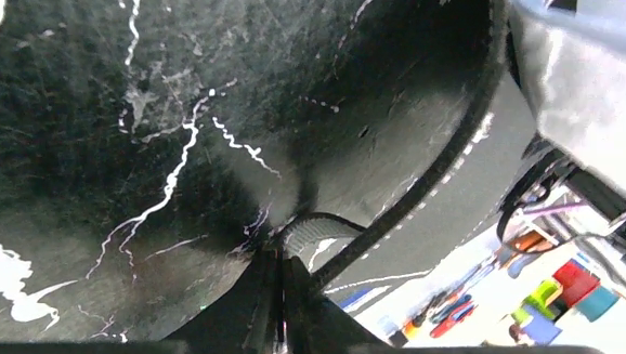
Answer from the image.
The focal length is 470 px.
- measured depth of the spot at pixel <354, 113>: 0.115 metres
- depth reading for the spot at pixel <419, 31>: 0.106 metres
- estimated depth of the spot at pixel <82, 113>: 0.063 metres
